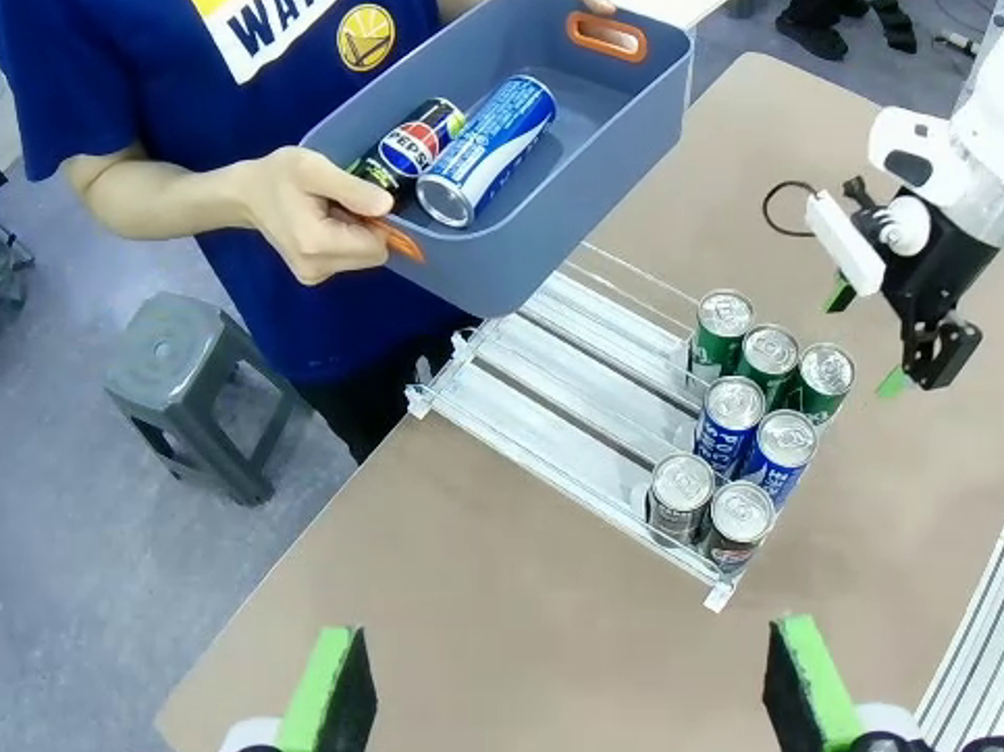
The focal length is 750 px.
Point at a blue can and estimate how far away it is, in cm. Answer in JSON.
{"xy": [782, 453], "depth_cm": 59.0}
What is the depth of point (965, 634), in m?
0.77
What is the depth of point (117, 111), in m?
0.48
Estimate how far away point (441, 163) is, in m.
0.53
